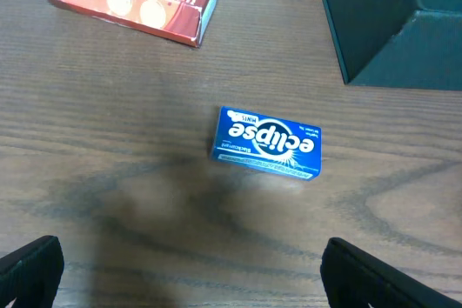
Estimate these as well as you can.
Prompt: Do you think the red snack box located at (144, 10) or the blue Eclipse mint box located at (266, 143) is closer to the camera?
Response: The blue Eclipse mint box

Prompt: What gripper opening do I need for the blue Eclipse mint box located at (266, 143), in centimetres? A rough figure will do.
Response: About 4 cm

